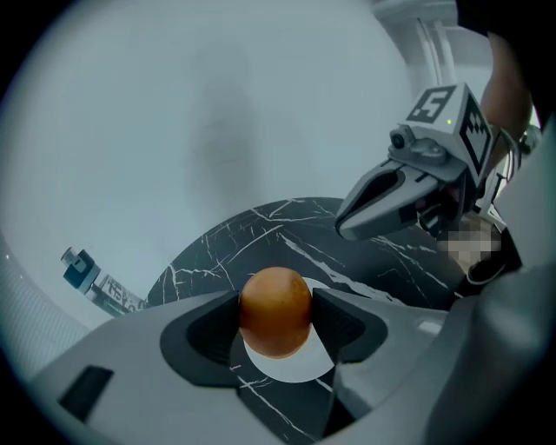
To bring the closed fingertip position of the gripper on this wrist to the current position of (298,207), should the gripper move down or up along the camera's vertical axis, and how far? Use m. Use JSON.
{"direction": "up", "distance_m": 0.102}

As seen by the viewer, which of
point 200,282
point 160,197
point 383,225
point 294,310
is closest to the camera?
point 294,310

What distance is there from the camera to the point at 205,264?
12.95 inches

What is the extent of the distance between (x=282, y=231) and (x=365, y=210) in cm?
24.1

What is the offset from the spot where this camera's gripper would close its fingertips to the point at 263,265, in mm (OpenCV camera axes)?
(-37, 38, 160)

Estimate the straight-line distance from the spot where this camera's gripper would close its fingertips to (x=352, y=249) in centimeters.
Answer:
18.2

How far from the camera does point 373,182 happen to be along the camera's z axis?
127 millimetres

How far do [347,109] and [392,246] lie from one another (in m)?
0.68

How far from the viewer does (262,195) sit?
55.9 centimetres

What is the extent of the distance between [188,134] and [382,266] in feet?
2.15

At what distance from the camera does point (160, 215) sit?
430mm

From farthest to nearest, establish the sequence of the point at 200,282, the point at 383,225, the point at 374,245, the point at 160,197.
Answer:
the point at 160,197, the point at 200,282, the point at 374,245, the point at 383,225

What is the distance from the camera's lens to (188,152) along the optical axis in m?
0.39

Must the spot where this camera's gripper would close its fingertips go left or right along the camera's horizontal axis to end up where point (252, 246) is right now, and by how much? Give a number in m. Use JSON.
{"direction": "left", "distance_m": 0.072}

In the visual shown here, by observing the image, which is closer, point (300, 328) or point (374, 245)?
point (300, 328)

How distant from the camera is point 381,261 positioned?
0.621 ft

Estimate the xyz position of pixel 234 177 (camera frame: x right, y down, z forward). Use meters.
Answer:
(-0.168, -0.179, 0.491)

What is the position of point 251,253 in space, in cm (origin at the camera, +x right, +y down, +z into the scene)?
(-6.3, 7.4, 31.1)

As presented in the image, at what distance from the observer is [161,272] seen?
19.99 inches

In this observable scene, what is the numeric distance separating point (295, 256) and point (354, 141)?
69.2cm

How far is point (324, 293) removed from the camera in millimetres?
78

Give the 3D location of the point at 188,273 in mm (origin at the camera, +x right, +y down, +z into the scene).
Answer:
(-253, 145, 321)

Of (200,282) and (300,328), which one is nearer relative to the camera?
(300,328)

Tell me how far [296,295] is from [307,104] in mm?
683

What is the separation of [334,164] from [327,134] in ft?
0.50

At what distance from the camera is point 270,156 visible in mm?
504

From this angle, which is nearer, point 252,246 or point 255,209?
point 252,246
